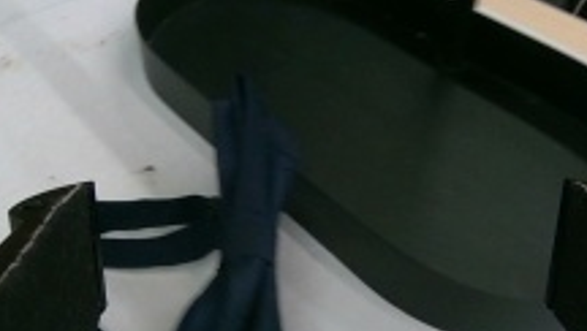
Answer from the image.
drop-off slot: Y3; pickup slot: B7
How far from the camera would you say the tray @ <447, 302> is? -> 20.6 centimeters
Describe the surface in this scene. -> It is a white surface with a few small dark marks on it.
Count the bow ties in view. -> There is one bow tie.
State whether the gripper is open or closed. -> It is open.
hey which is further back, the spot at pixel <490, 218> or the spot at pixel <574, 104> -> The spot at pixel <574, 104>
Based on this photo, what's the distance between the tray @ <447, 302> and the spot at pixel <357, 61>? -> 17.3 centimeters
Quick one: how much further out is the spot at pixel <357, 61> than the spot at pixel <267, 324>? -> 15.9 centimeters
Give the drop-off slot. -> The drop-off slot is Y3.
